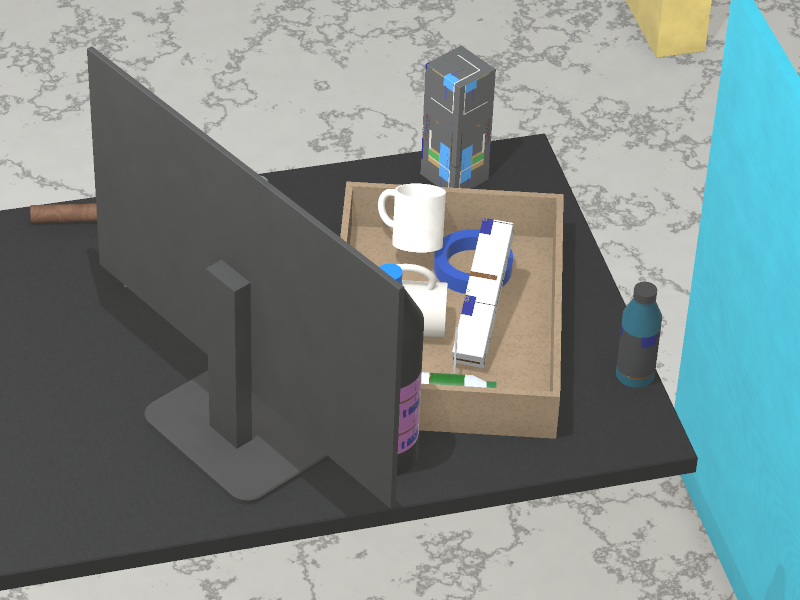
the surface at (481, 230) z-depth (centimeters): 359
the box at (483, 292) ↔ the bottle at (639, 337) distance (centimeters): 22
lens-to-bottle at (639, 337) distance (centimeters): 348
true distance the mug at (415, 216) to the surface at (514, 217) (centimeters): 17
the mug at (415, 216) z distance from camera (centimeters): 364
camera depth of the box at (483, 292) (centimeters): 355
